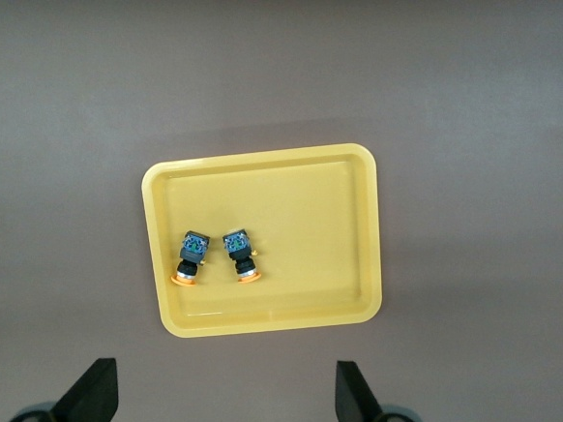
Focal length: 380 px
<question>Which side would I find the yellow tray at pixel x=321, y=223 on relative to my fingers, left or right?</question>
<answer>The lateral correction needed for the yellow tray at pixel x=321, y=223 is to the right.</answer>
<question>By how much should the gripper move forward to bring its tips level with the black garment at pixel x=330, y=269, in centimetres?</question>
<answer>I don't see a black garment.</answer>
